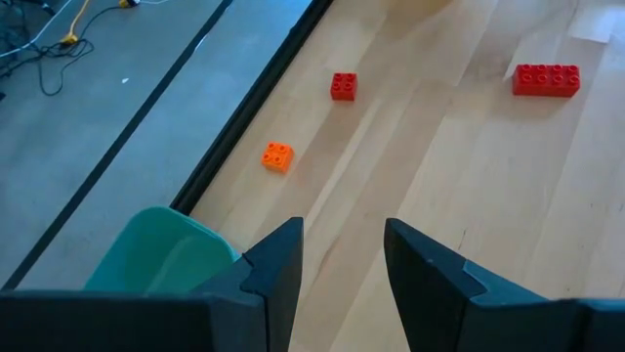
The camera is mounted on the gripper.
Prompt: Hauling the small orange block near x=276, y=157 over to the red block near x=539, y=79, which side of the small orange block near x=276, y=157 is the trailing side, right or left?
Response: left

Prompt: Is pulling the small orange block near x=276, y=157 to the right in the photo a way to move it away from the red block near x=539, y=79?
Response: no

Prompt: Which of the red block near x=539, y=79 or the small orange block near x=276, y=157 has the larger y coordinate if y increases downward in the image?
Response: the small orange block

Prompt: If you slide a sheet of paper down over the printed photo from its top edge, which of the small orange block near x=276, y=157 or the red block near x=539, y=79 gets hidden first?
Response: the red block

